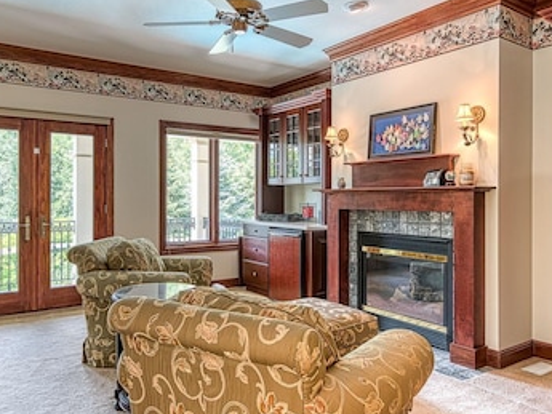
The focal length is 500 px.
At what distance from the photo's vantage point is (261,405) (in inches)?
59.5

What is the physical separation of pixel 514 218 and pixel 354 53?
2.13 metres

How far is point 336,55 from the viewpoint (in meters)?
4.98

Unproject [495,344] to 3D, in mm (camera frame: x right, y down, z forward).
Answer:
(1604, 1004, 3746)

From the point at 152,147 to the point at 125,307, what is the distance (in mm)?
4381

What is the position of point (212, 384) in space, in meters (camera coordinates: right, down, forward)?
(-0.21, 0.56, 1.60)

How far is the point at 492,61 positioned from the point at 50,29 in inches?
147

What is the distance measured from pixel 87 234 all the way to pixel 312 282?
2.54 metres

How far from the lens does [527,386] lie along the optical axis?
3365mm

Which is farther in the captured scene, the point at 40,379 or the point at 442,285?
the point at 442,285

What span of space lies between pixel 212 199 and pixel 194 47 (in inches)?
82.2

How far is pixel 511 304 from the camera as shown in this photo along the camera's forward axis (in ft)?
12.5

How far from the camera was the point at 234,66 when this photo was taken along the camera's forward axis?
18.8ft

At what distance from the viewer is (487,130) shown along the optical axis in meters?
3.73

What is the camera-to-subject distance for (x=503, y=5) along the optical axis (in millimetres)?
3610

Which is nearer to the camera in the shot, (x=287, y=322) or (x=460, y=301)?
(x=287, y=322)

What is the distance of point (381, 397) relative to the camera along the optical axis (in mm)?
1569

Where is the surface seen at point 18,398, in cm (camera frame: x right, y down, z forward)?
(-158, 117, 304)

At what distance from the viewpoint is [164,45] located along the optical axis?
4907 millimetres

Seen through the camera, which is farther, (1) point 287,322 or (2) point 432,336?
(2) point 432,336

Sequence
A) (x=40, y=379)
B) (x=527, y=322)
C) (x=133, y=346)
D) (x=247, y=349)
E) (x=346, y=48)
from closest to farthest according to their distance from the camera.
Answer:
(x=247, y=349) < (x=133, y=346) < (x=40, y=379) < (x=527, y=322) < (x=346, y=48)

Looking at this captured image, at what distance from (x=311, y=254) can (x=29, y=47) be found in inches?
144

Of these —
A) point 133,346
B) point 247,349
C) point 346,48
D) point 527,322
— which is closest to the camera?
point 247,349
